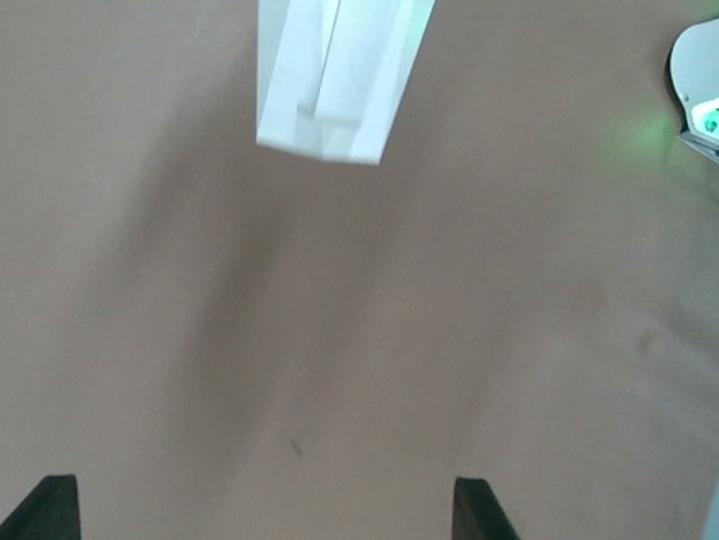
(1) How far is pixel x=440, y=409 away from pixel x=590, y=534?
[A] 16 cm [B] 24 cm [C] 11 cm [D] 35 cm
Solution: [B] 24 cm
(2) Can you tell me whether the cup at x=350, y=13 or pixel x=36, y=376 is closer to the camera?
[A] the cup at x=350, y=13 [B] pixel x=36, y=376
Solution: [A] the cup at x=350, y=13
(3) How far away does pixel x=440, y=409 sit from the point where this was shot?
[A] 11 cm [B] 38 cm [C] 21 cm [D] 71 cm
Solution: [D] 71 cm
